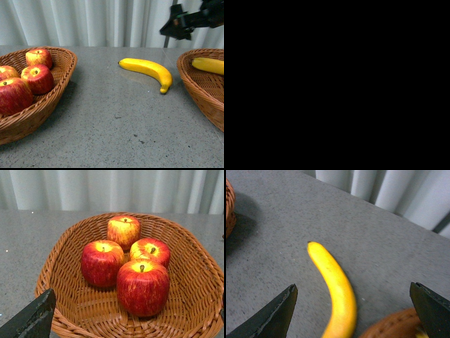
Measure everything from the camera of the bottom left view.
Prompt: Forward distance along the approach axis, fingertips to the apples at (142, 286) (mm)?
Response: 100

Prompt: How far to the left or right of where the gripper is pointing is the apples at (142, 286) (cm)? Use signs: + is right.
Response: 1.9

